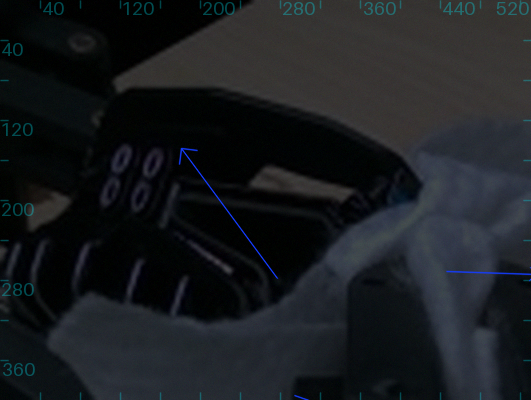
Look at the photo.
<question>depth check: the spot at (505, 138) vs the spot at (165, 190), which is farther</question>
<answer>The spot at (165, 190) is the farther one.</answer>
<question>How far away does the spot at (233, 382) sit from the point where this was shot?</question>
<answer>The depth is 3.8 inches.</answer>
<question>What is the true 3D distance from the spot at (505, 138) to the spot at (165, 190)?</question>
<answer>Somewhere around 2.5 inches.</answer>
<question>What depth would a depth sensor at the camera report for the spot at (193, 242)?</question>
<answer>Approximately 5.6 inches.</answer>
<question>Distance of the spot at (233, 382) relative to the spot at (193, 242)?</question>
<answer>1.9 inches or so.</answer>
